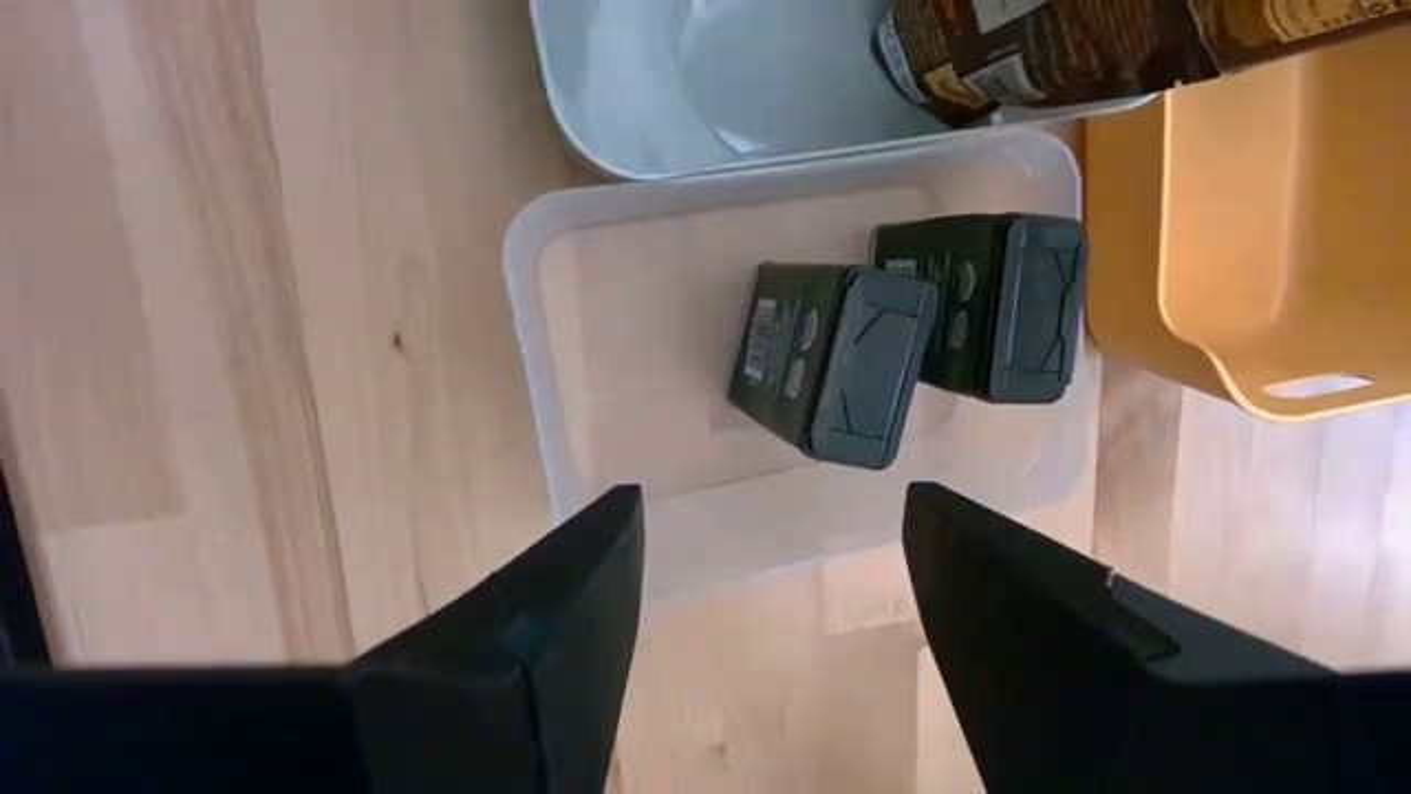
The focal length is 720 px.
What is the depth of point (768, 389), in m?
0.244
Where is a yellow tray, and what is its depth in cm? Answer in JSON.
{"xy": [1246, 175], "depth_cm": 32.4}
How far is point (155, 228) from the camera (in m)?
0.230
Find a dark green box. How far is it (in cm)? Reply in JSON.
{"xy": [841, 320], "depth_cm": 20.4}
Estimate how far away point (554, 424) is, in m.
0.272
